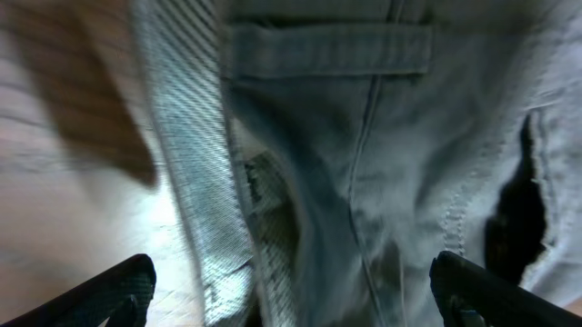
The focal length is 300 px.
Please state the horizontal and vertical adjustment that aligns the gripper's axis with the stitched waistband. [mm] Right 15 millimetres; up 63 millimetres.
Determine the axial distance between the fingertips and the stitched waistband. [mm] 40 millimetres.
